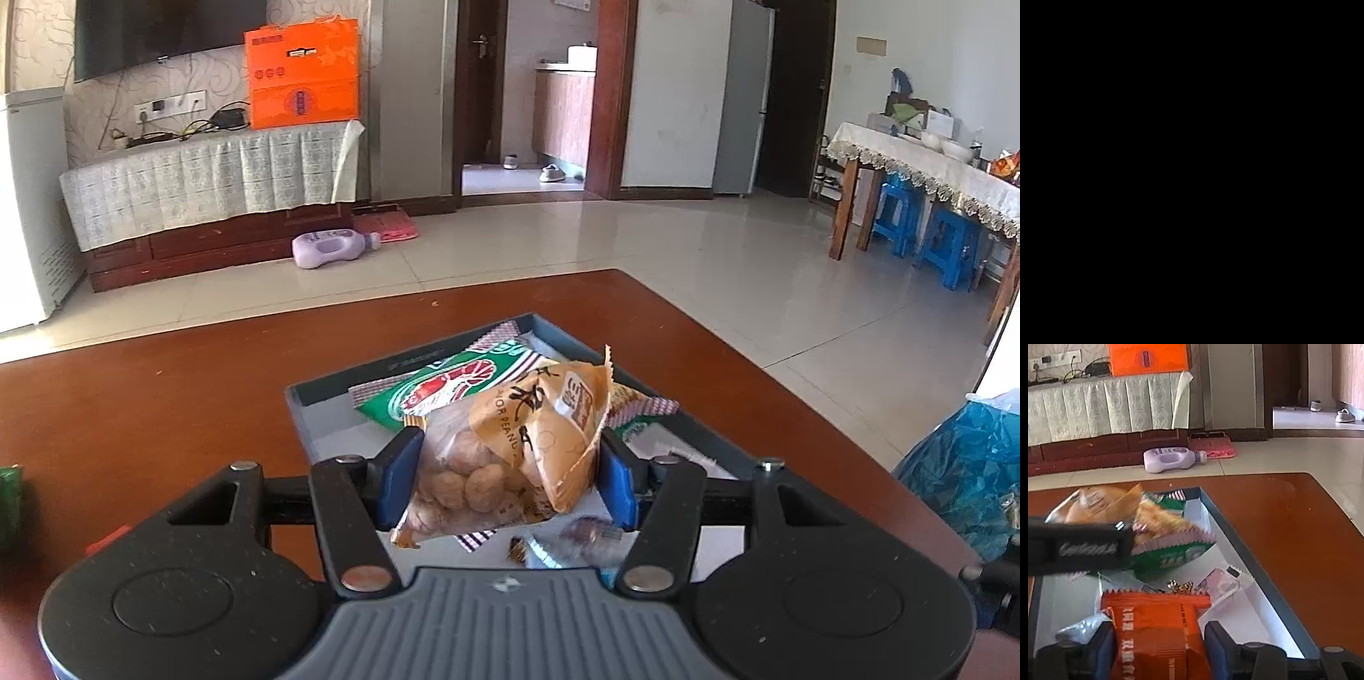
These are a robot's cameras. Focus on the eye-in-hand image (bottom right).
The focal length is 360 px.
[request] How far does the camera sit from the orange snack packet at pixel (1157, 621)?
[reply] 12.3 cm.
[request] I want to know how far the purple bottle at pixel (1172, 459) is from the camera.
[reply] 185.7 cm.
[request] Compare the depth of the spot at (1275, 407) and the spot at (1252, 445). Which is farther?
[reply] The spot at (1275, 407).
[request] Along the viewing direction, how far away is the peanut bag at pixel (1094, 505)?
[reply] 22.4 cm.
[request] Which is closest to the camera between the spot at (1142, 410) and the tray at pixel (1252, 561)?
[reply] The tray at pixel (1252, 561).
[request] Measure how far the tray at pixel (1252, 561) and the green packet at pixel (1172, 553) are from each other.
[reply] 6.5 cm.
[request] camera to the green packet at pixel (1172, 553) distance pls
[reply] 27.1 cm.
